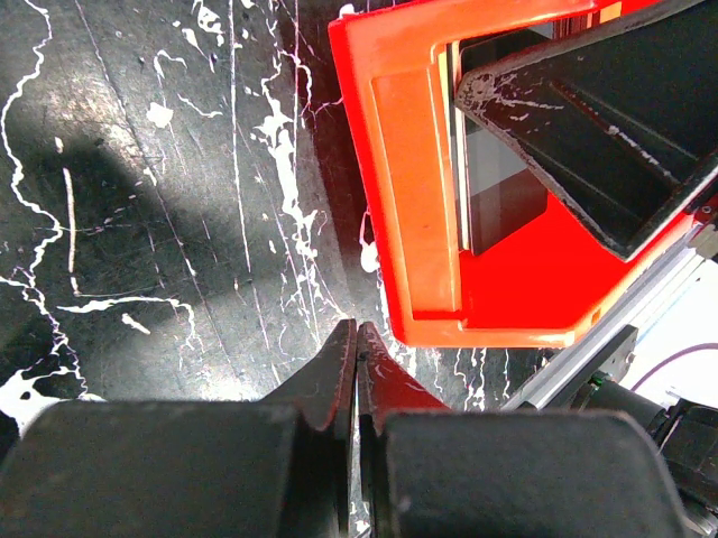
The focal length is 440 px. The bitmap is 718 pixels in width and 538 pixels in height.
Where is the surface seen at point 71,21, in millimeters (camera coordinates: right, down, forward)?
(-70, -61, 105)

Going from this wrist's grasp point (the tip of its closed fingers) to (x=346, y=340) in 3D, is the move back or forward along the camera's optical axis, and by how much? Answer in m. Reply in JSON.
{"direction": "back", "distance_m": 0.029}

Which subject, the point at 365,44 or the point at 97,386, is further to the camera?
the point at 97,386

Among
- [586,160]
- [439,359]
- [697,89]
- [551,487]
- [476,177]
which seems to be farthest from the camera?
[439,359]

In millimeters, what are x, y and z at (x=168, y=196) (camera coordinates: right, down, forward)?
(-58, -23, 132)

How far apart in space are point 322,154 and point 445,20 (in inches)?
2.57

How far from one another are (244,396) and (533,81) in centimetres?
15.3

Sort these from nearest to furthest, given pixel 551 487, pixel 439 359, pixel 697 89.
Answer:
pixel 551 487, pixel 697 89, pixel 439 359

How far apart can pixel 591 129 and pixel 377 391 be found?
0.10 metres

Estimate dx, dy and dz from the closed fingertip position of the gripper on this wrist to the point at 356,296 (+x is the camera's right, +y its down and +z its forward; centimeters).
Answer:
(0.0, -0.9, 4.6)

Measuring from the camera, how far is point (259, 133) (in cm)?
14.3

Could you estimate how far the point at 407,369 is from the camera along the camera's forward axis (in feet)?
0.78

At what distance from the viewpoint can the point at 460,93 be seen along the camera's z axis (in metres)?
0.15

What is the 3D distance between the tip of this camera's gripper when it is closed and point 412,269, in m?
0.03

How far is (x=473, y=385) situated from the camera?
29.2 centimetres

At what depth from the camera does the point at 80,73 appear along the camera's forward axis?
0.11 metres

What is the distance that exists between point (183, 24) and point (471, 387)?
25.6 centimetres

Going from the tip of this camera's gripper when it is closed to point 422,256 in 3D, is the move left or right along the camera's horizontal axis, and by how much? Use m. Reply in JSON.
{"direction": "right", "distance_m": 0.023}

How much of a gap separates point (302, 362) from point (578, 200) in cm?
12.4

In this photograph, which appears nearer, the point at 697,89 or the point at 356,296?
the point at 697,89

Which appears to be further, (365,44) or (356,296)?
(356,296)

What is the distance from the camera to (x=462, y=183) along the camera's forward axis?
0.17m

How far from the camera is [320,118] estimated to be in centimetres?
15.4

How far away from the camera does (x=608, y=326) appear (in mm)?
421

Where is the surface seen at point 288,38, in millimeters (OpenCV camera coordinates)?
(-23, -75, 138)

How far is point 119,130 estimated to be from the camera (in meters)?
0.12

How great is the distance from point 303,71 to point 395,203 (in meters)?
0.05
